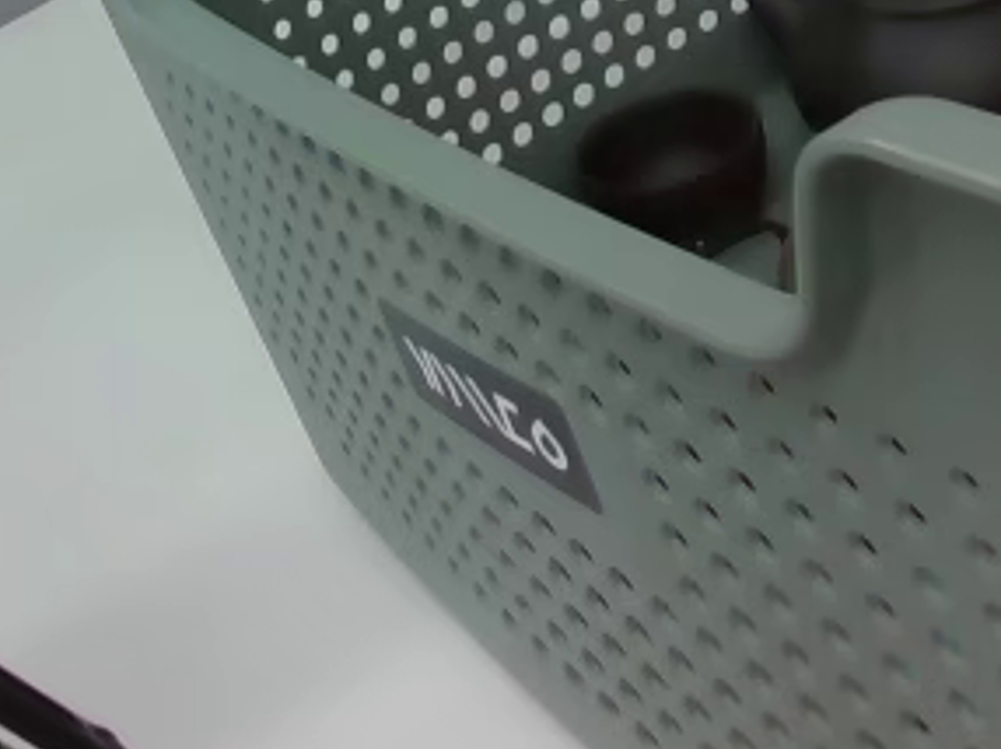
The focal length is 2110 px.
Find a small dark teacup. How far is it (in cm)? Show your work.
Pixel: (670, 162)
Endpoints: (575, 173), (764, 173)
Apparent span = 764 - 575 = 189 px
Physical span: about 4.7 cm
Depth = focal length * physical span / apparent span = 2110 * 4.7 / 189 = 52.5 cm
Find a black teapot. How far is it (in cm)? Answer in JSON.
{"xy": [932, 12], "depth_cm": 49.3}
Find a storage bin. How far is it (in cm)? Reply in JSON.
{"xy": [600, 383], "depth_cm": 29.2}
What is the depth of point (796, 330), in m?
0.23
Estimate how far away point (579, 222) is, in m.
0.27
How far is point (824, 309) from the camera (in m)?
0.23
